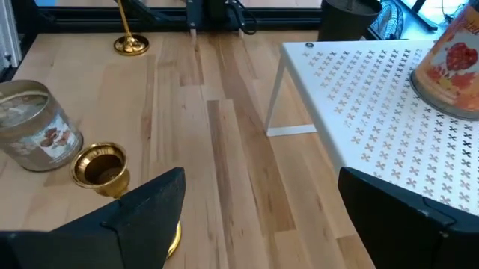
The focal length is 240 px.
### Within the frame, could more equal-width items be lined up side by side to the right of the gold holder @ x=99, y=171 than to its left?
yes

### If the gripper pulled the candle jar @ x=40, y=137 sideways toward itself, which way would the candle jar slide, left or right, from the camera's view?
right

### For the candle jar to stay on its side of the gripper but get farther away, must it move right or left in the camera's view?
left

### Right or left: which direction should I push the gold holder @ x=99, y=171 to close its gap with the photo's centre line?
right

